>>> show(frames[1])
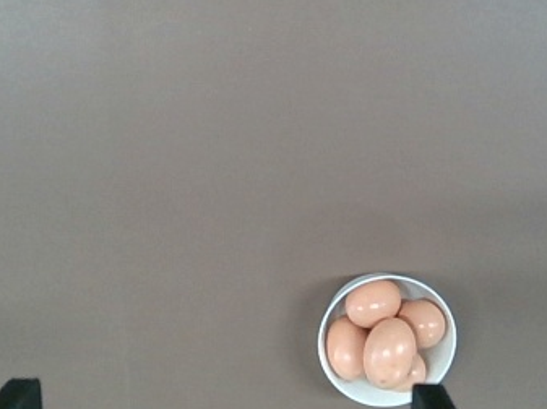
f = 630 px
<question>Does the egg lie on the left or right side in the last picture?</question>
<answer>Right</answer>
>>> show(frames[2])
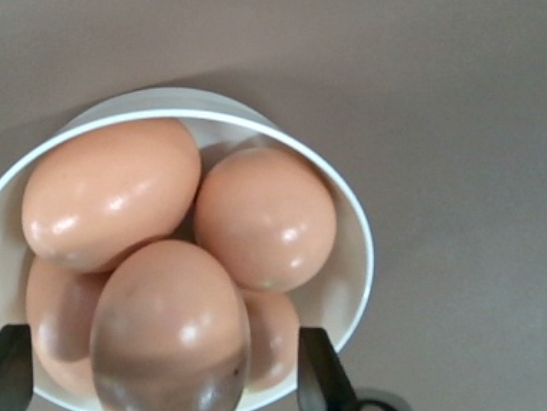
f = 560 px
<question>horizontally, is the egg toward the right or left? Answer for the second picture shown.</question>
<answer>Left</answer>
